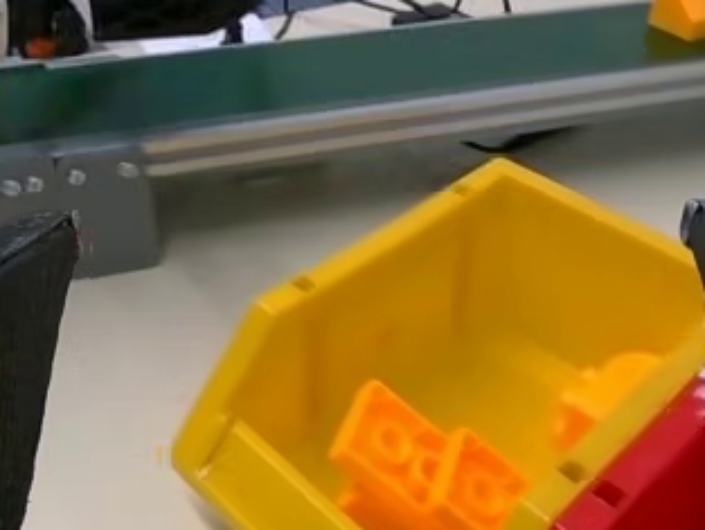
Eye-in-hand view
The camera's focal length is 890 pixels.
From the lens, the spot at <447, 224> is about thirty-five centimetres away.
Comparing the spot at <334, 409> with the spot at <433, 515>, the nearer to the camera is the spot at <433, 515>.
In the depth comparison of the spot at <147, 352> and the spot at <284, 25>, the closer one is the spot at <147, 352>.
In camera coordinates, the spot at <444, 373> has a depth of thirty-eight centimetres.
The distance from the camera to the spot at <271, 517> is twenty-eight centimetres.
